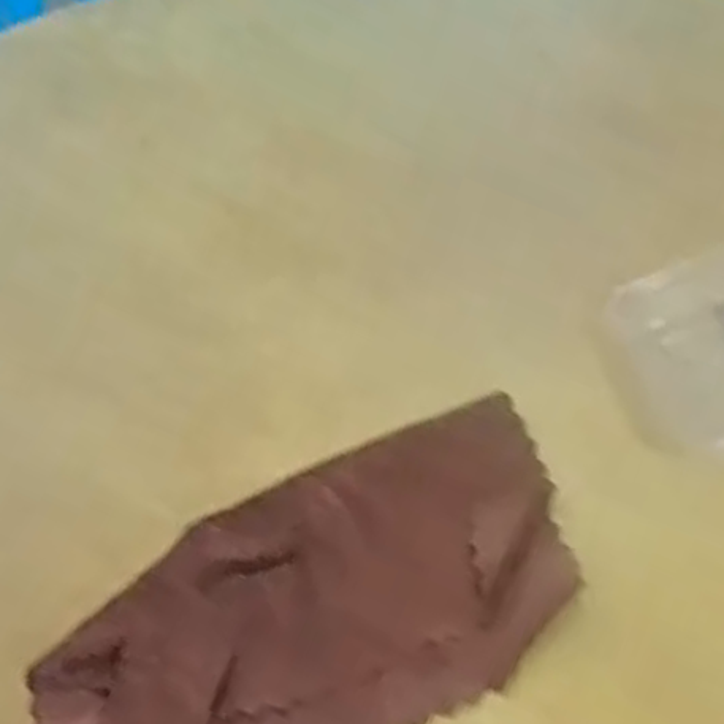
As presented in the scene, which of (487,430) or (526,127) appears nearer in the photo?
(487,430)

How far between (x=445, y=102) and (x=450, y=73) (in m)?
0.028

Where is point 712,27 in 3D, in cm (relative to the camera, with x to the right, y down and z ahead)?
(24.0, -22.9, 71.8)

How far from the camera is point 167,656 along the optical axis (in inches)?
21.93

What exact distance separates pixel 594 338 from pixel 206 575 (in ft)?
0.867

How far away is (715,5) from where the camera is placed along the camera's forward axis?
0.718 meters

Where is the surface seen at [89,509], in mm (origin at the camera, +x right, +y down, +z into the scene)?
(-159, 86, 637)

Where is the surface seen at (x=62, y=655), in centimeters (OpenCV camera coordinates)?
(-15.7, 15.5, 57.3)

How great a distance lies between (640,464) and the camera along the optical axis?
58.3cm

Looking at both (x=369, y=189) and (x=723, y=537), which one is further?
(x=369, y=189)

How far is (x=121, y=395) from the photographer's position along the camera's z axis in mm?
660

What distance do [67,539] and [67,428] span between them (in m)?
0.068

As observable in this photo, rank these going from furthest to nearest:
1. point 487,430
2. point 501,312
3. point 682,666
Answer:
1. point 501,312
2. point 487,430
3. point 682,666

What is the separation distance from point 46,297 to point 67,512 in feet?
0.475

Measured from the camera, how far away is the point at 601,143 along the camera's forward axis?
2.413 ft

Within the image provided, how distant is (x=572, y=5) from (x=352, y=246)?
0.852 feet

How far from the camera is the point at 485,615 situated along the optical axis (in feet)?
1.795

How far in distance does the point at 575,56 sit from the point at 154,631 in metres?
0.492

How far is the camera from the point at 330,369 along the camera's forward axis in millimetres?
658

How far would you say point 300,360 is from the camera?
2.172ft

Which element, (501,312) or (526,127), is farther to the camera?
(526,127)

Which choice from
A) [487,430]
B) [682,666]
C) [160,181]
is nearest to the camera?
[682,666]

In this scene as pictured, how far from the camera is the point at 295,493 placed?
59.6 cm
